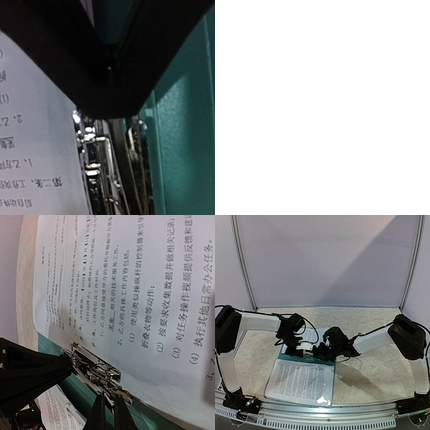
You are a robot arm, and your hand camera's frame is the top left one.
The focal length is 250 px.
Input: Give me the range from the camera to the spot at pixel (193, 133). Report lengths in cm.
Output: Close to 8.6 centimetres.
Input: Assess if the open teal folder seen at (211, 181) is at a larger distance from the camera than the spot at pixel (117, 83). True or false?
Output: true
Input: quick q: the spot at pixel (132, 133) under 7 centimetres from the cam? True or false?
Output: false
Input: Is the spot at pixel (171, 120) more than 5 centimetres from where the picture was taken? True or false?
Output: true
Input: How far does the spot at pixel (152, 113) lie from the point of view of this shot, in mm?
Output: About 89 millimetres.
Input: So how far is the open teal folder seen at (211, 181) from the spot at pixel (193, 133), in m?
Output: approx 0.020 metres
